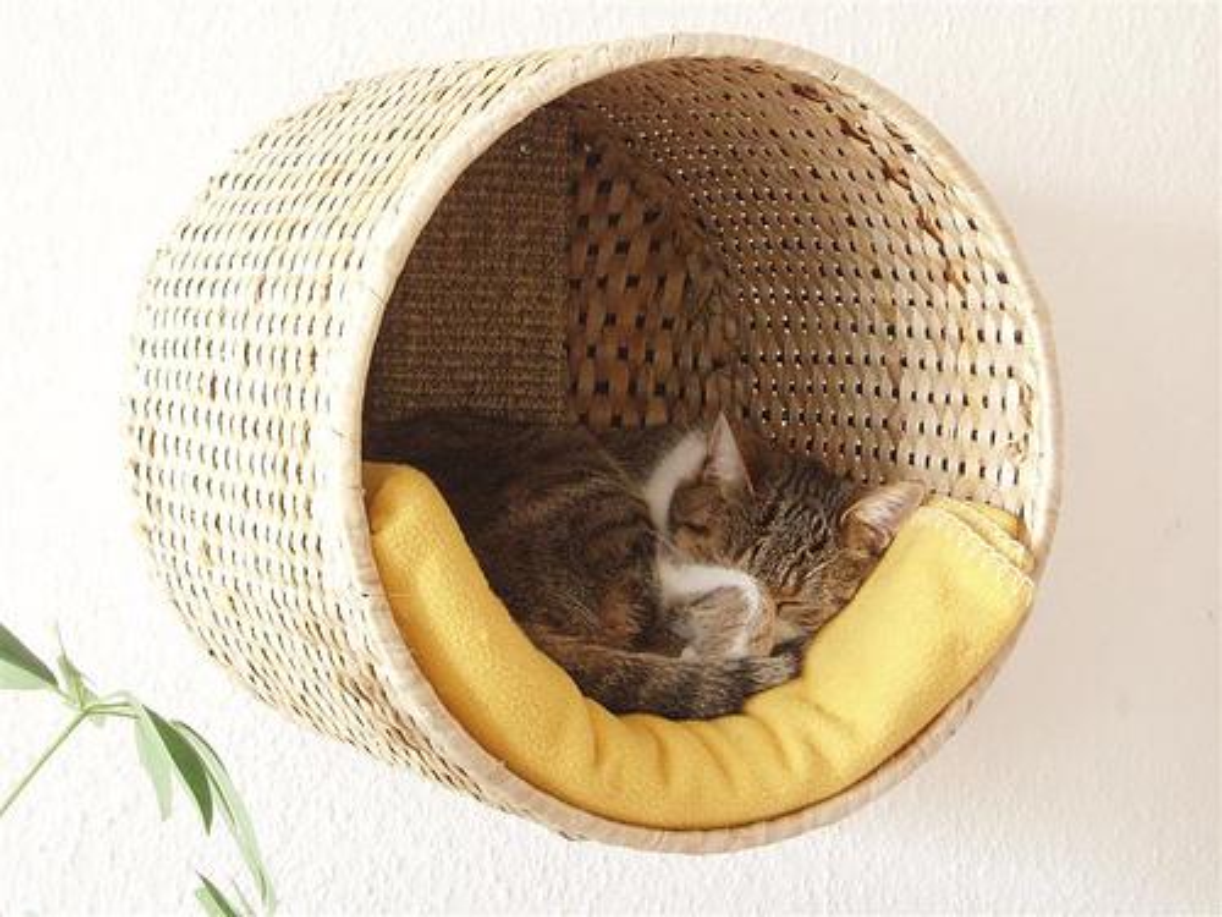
Compute the depth of the yellow cushion @ column 727, row 754 in camera coordinates. (in centimeters) 119 cm.
What's the range from the camera to the sleeping cat @ column 653, row 551, in centimeters? 134 cm.
Seen from the camera, which is farther off, pixel column 915, row 50 or the woven basket rim @ column 353, row 402? Pixel column 915, row 50.
depth of pixel column 680, row 103
(in centimeters) 136 cm.
Tell me how far into the scene pixel column 1066, row 121 sits, measured from the camera. (in centimeters) 155 cm.
Estimate how far pixel column 927, row 585 lies from the sleeping cat @ column 653, row 551 in the physical scene. (in centimeters) 17 cm.
